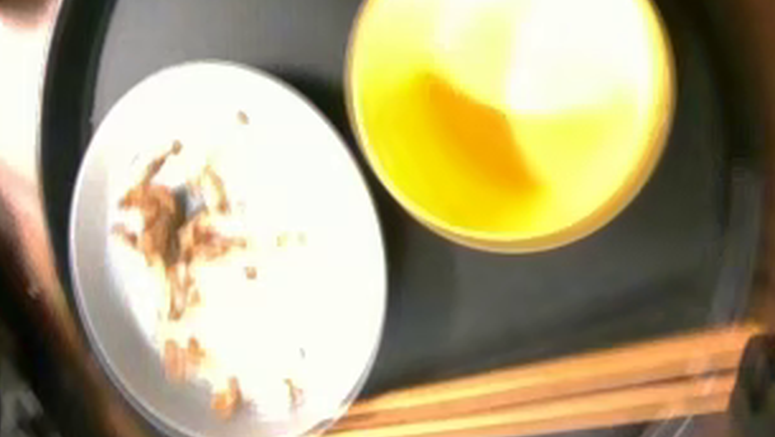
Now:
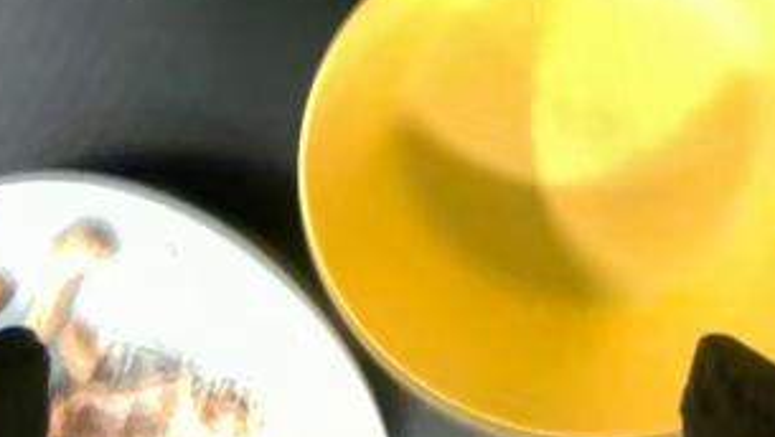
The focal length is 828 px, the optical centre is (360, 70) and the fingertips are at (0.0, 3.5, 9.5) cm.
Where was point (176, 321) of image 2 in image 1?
[272, 174]
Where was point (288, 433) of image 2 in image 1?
[326, 255]
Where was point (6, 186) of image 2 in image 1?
[190, 66]
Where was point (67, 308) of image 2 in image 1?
[209, 158]
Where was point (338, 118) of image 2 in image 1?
[383, 45]
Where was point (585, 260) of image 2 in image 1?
[526, 162]
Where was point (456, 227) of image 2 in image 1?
[453, 132]
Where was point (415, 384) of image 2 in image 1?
[412, 210]
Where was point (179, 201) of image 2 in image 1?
[283, 87]
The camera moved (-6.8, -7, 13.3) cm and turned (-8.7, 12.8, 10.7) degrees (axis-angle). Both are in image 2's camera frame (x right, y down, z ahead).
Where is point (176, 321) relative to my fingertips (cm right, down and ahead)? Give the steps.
Match in image 1: (272, 174)
Lens distortion: small
Corrected for the turn = (272, 174) rotated by (8.7, -12.8, -10.7) degrees = (90, 83)
Parallax in y = 83 - 321 = -238 px
Pixels from centre = 83 - 70 = 13 px
Depth = (focal length · move down - pixels from centre · move ahead) / parallax = (828 · (-7) - 13 · 13.3) / (-238) = (-5796 - 172.9) / (-238) = -5968.9 / (-238) = 25.1 cm
Right of the camera = (x - centre x) · depth / focal length = (176 - 360) · 25.1 / 828 = -5.6 cm
Down from the camera = (y - centre y) · depth / focal length = (321 - 70) · 25.1 / 828 = 7.6 cm
Offset = (right, down, depth) - fingertips = (-5.6, 7.6, 25.1) - (0.0, 3.5, 9.5) = (-5.6, 4.1, 15.6) cm
If I closed now, would that point be between the fingertips? no
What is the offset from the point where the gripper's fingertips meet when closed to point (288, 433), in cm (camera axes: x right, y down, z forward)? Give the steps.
Match in image 1: (326, 255)
Lens distortion: small
Corrected for the turn = (326, 255) rotated by (8.7, -12.8, -10.7) degrees = (164, 151)
Parallax in y = 151 - 433 = -282 px
Pixels from centre = 151 - 70 = 81 px
Depth = (focal length · move down - pixels from centre · move ahead) / parallax = (828 · (-7) - 81 · 13.3) / (-282) = (-5796 - 1077.3) / (-282) = -6873.3 / (-282) = 24.4 cm
Right of the camera = (x - centre x) · depth / focal length = (288 - 360) · 24.4 / 828 = -2.1 cm
Down from the camera = (y - centre y) · depth / focal length = (433 - 70) · 24.4 / 828 = 10.7 cm
Offset = (right, down, depth) - fingertips = (-2.1, 10.7, 24.4) - (0.0, 3.5, 9.5) = (-2.1, 7.2, 14.9) cm
If I closed now, would that point be between the fingertips? no
